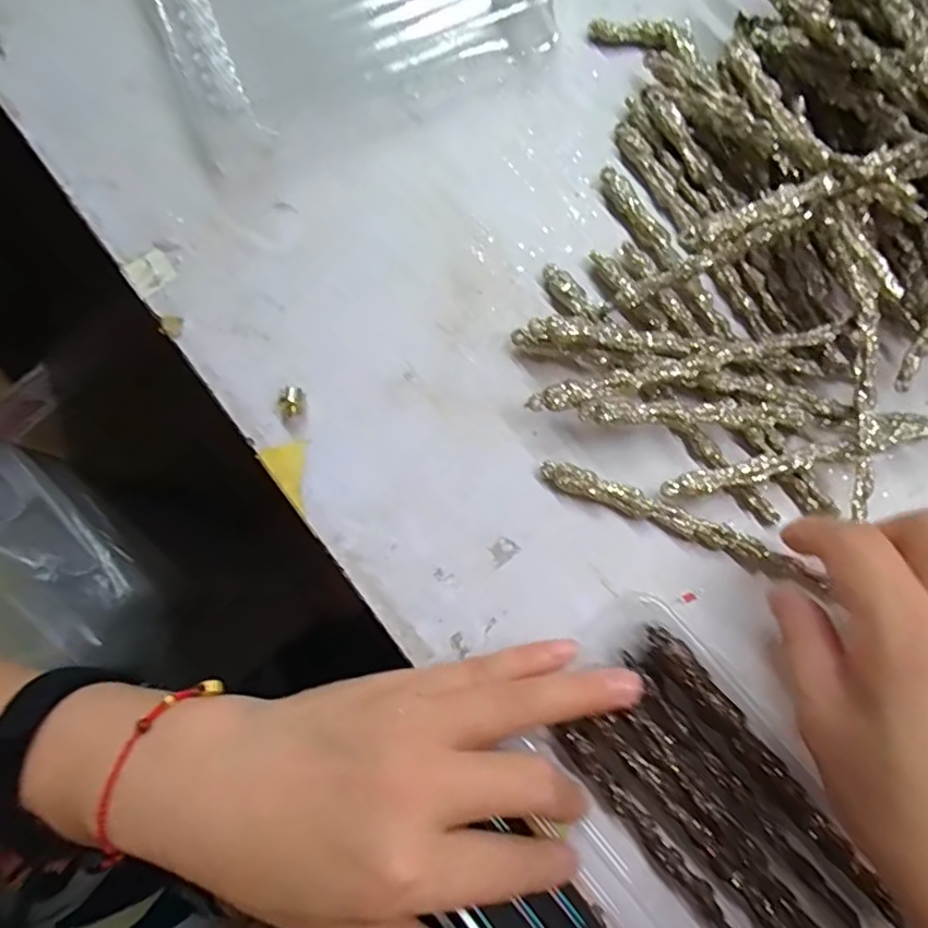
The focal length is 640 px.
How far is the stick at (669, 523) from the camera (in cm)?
28.0
